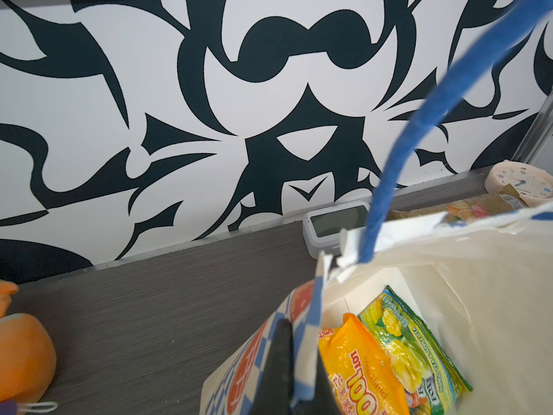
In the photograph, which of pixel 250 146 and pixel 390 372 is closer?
pixel 390 372

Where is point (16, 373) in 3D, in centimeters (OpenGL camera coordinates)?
(-28.9, -17.2, -30.9)

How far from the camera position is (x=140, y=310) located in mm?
428

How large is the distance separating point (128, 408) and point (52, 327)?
7.34 inches

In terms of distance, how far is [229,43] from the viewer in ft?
1.138

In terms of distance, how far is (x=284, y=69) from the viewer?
38.8 cm

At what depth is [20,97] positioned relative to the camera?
0.331 m

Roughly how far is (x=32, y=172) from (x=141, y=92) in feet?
0.667

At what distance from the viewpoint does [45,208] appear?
0.435 meters

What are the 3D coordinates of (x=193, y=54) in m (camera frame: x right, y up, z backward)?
(-0.114, 0.199, -0.346)

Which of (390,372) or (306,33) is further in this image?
(306,33)

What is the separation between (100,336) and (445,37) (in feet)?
2.395

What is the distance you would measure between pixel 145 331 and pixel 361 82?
520 millimetres

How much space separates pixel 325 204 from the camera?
59.4 cm

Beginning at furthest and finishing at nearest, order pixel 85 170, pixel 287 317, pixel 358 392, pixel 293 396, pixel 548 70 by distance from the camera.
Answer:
1. pixel 548 70
2. pixel 85 170
3. pixel 358 392
4. pixel 287 317
5. pixel 293 396

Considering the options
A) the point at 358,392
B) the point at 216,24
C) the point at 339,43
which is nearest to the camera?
the point at 358,392

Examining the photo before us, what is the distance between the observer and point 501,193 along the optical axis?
1.573ft

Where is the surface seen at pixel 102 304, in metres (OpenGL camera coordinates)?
(-0.283, -0.146, -0.441)

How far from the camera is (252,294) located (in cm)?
43.3

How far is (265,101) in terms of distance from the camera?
41.1 centimetres

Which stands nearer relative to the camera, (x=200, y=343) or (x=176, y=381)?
(x=176, y=381)

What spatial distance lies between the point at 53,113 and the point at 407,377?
0.521 metres

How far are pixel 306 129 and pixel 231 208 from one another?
0.213 metres
